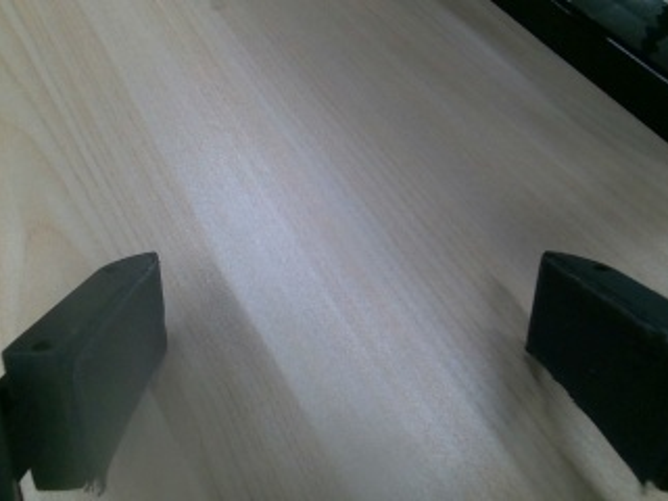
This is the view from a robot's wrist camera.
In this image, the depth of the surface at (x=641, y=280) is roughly 4 in.
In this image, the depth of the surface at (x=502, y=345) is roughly 4 in.
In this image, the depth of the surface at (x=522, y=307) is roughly 4 in.
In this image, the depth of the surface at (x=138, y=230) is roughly 4 in.
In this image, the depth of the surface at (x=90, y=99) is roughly 5 in.
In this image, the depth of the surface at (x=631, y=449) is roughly 3 in.
